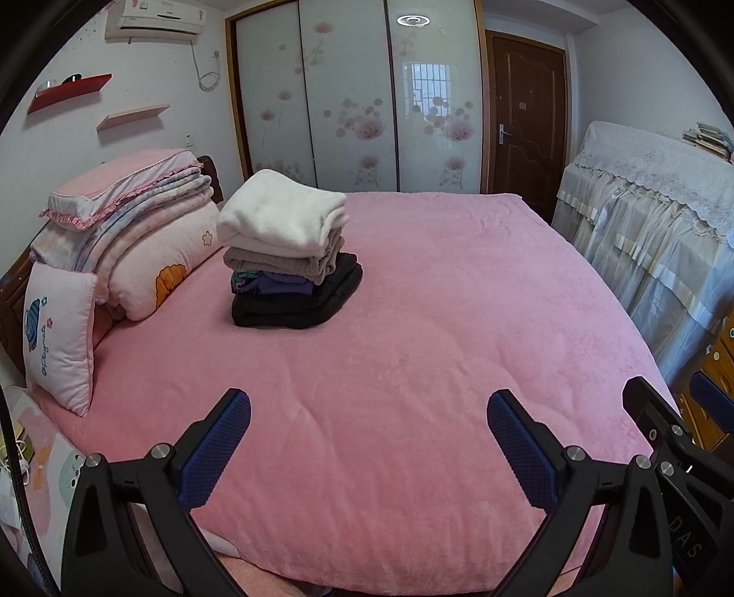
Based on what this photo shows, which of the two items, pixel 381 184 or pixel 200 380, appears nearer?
pixel 200 380

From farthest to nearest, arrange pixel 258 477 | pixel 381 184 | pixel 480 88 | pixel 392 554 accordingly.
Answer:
pixel 381 184 > pixel 480 88 > pixel 258 477 > pixel 392 554

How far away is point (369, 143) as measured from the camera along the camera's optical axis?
2118 mm

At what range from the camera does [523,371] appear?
538mm

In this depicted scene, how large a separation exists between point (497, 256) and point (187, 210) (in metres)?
1.21

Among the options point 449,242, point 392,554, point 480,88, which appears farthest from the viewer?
point 480,88

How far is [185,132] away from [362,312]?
1.93 metres

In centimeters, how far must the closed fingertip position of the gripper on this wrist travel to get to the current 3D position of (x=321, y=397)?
41.9

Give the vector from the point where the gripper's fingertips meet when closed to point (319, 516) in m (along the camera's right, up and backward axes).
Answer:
(-0.066, -0.267, -0.203)

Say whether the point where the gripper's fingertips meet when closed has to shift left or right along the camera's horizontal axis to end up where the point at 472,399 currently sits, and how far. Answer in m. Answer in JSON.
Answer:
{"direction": "right", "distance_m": 0.207}

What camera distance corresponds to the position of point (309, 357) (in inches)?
24.19

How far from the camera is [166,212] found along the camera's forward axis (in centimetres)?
80.4

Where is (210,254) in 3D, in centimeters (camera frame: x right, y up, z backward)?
(-66.4, 24.9, -107.7)

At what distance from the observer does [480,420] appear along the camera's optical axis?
0.46 meters

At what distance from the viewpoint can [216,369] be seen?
59.9 centimetres

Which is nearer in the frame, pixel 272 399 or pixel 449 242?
pixel 272 399

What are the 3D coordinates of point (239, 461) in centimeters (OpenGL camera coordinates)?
(-21.9, -26.3, -41.2)

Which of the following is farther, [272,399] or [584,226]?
[584,226]

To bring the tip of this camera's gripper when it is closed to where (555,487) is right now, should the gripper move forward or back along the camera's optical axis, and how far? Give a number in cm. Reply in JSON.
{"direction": "back", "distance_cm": 7.1}

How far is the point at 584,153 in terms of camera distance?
4.577 ft

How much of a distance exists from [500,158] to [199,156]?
9.333 feet

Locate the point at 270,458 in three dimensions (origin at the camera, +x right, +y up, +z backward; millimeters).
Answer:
(-159, -247, -416)

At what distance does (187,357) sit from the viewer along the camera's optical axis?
2.089 feet

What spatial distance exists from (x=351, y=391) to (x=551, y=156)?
3.27 metres

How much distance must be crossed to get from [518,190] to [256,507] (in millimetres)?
3371

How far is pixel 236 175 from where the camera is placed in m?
2.10

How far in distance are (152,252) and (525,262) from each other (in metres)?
1.33
